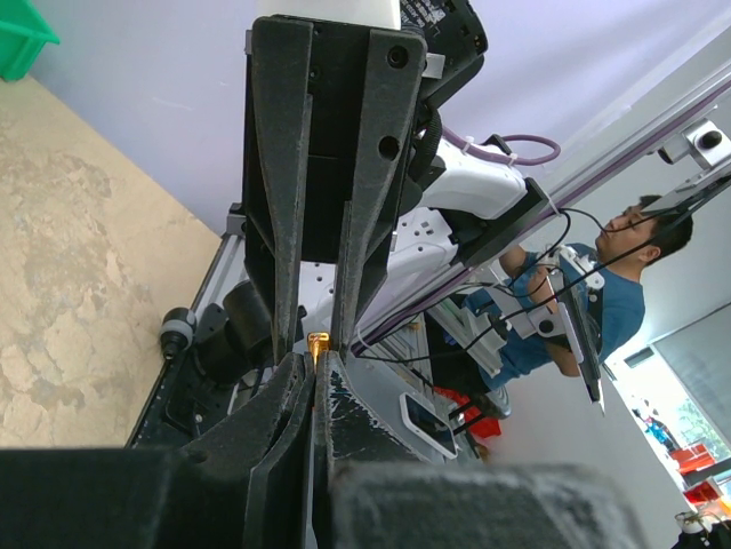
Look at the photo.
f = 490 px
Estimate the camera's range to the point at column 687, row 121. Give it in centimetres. 69
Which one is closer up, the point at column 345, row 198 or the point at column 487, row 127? point at column 345, row 198
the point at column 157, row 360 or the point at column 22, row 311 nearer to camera point at column 22, row 311
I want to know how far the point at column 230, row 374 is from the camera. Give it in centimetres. 55
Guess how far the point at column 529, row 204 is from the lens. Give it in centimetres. 51
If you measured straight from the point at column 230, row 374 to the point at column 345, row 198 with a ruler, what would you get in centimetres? 39
